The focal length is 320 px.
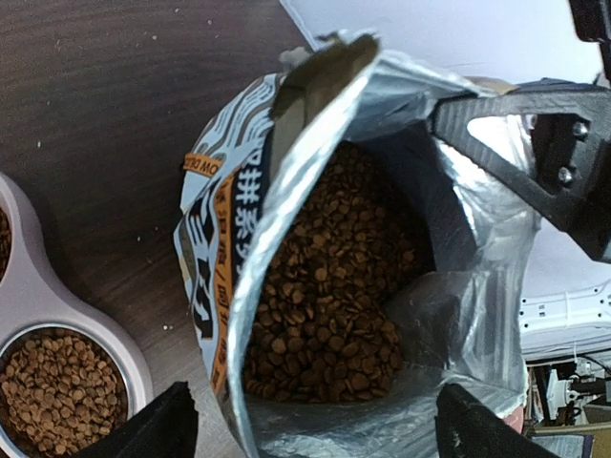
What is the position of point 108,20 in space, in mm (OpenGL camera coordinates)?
(-284, 301, -309)

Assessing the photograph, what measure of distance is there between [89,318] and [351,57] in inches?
9.54

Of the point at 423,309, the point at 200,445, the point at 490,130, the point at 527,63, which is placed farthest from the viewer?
the point at 527,63

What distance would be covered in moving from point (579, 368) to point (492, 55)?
1107mm

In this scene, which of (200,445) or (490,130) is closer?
(490,130)

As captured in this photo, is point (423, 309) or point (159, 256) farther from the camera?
point (159, 256)

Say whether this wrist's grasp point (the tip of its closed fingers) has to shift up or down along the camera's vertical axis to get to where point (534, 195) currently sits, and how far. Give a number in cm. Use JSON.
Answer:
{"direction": "up", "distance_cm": 6.9}

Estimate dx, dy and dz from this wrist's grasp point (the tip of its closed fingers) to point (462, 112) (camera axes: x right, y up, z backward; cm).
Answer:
(5.0, 9.7, -0.4)

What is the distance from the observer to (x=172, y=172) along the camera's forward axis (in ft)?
1.070

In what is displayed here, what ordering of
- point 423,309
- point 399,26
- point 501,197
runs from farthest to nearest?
point 399,26
point 423,309
point 501,197

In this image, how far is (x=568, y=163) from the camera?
0.308 ft

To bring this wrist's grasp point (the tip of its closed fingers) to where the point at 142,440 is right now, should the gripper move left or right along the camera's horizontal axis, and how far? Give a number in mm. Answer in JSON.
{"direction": "left", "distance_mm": 43}

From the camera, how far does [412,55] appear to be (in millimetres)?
523

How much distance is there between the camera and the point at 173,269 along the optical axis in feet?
0.980

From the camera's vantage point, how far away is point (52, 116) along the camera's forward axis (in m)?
0.247

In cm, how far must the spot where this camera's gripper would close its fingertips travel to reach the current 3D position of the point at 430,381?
7.1

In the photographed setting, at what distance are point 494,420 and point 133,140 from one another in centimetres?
37.7

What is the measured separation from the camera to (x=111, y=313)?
0.248 m

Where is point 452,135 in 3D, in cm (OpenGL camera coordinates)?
(4.9, 3.7, -10.3)

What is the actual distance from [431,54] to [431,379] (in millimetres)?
568

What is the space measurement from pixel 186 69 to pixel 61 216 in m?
0.257

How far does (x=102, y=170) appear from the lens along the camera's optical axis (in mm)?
276

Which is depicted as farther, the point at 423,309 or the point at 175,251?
the point at 175,251

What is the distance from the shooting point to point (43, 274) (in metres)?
0.186

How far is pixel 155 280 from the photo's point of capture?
284 millimetres

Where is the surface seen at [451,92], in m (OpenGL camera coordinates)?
(0.047, 0.051, -0.097)

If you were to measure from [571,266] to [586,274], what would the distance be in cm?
3.9
